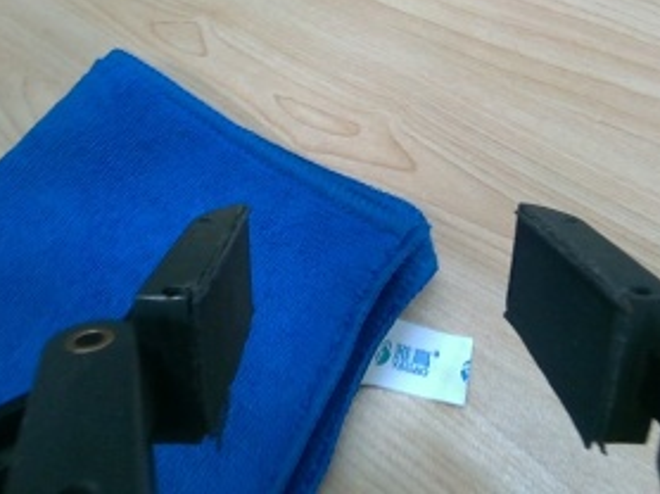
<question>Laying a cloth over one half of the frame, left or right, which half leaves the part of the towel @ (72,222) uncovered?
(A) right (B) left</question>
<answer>(A) right</answer>
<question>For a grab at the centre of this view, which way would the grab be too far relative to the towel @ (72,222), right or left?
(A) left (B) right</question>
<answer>(B) right</answer>
